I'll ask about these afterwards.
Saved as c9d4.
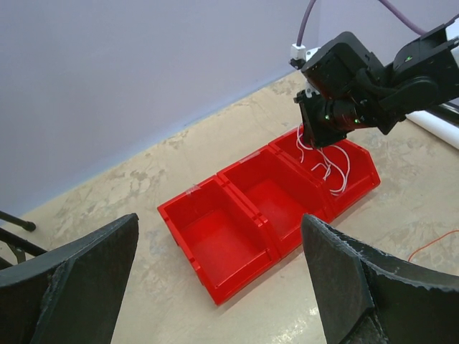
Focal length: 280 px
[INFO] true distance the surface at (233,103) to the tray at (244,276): 542 millimetres
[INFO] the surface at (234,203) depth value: 462 millimetres
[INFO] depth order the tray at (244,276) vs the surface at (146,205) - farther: the surface at (146,205)
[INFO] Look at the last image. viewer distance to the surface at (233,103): 818 millimetres
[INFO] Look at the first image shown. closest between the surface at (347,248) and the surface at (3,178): the surface at (347,248)
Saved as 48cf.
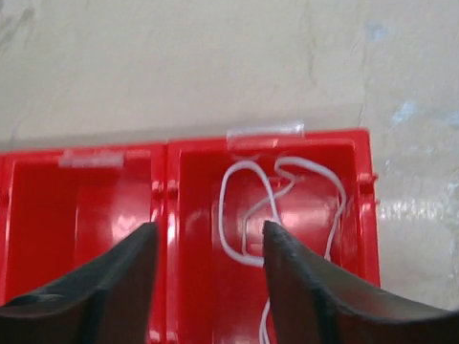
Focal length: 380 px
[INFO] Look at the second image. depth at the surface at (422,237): 273 millimetres
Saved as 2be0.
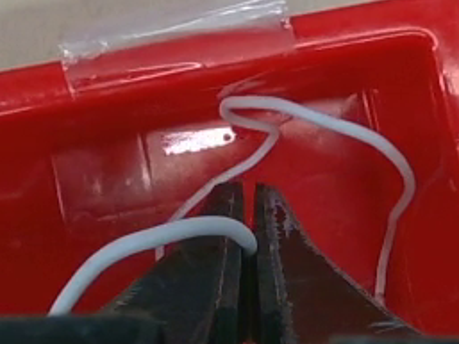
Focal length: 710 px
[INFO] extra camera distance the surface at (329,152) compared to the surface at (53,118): 65 millimetres
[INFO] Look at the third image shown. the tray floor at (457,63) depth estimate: 137 millimetres
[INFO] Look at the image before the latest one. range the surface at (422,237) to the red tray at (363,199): 98 millimetres
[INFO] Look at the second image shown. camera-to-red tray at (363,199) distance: 208 millimetres
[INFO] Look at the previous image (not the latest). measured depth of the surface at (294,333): 92 millimetres
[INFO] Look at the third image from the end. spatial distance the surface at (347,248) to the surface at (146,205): 537 millimetres
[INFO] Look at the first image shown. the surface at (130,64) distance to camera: 626 millimetres
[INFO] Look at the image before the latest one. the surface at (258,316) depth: 278 millimetres
